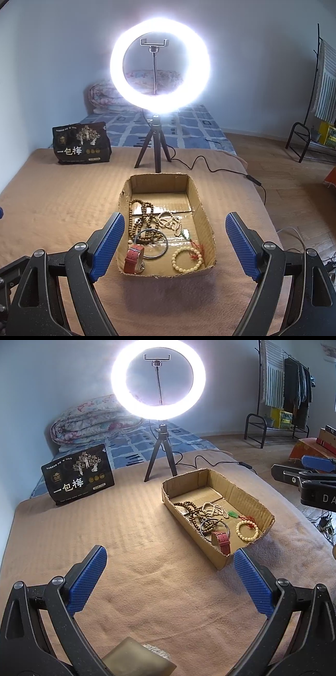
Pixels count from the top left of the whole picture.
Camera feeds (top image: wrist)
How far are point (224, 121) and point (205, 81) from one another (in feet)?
4.92

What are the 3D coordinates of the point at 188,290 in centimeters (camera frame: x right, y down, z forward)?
(3.6, 23.1, 23.4)

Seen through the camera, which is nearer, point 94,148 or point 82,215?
point 82,215

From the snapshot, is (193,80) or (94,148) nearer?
(193,80)

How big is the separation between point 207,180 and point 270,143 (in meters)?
1.61

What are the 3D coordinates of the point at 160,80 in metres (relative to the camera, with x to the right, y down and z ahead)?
(-0.056, -0.627, 1.013)

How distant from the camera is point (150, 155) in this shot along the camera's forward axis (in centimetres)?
63.1

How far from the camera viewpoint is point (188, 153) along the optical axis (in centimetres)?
64.6

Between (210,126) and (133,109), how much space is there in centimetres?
59.9

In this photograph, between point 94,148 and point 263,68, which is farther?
point 263,68

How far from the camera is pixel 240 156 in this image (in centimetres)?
132.8

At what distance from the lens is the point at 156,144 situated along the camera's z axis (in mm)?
471

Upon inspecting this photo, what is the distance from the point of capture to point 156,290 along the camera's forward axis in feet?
0.77

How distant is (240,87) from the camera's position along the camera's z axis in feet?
4.76

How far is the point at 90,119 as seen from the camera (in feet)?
3.53

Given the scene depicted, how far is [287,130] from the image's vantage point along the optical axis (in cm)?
164.0

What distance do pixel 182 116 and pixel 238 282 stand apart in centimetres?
107.7
